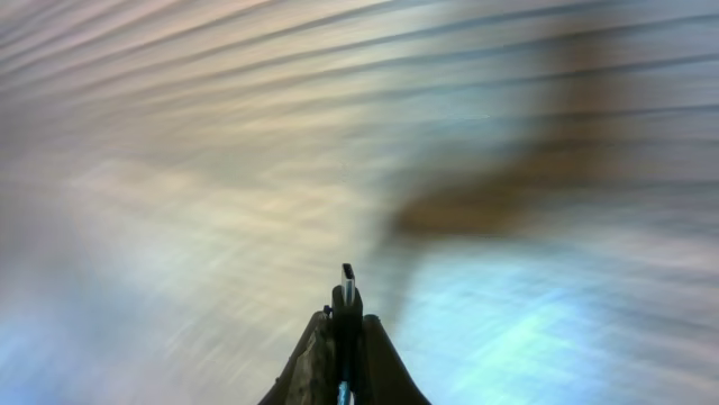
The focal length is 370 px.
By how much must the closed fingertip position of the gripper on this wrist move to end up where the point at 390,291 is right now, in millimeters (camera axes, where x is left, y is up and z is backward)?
(-11, 6, -22)

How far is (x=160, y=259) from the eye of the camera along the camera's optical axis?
0.533 ft

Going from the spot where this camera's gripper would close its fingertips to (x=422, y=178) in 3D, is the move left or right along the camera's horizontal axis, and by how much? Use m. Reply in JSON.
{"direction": "right", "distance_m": 0.018}

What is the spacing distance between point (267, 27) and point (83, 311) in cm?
20.8

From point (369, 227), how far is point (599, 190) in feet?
0.198

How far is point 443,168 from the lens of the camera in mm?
96

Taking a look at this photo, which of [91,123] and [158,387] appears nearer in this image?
[91,123]

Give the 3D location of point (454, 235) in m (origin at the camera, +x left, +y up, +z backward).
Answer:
(-0.027, -0.010, -0.101)

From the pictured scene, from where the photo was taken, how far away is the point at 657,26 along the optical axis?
2.74 inches

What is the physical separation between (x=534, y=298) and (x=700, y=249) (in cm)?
3.7

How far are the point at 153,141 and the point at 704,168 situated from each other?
16.3cm

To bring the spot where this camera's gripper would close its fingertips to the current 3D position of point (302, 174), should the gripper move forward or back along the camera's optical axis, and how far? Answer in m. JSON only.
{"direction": "forward", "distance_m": 0.020}

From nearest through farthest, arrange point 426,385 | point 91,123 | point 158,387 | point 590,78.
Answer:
point 590,78
point 426,385
point 91,123
point 158,387

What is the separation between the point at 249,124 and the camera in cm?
11.7

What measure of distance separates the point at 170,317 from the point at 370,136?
0.141 metres

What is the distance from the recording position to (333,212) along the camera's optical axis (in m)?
0.115

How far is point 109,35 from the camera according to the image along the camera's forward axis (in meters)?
0.129

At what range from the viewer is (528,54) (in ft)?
0.262

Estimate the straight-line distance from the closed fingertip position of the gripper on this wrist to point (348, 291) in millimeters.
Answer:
14

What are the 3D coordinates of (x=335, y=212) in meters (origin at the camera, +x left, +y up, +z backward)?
(0.007, -0.003, -0.115)

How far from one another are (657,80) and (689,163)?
0.019m

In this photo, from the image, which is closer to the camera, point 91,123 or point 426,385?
point 426,385

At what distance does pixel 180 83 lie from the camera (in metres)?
0.123

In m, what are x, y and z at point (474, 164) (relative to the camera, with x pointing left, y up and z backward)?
(-0.030, 0.009, -0.093)

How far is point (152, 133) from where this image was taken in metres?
0.137

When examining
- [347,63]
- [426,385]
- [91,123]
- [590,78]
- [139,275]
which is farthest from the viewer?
[139,275]

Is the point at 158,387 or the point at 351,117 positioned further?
the point at 158,387
